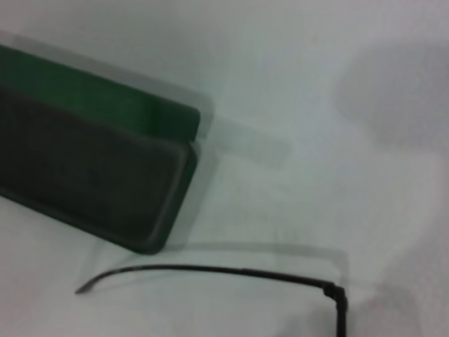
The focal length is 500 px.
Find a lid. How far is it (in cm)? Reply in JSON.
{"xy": [111, 104], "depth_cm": 20.6}
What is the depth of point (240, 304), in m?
0.261
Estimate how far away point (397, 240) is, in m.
0.249
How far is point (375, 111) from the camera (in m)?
0.259
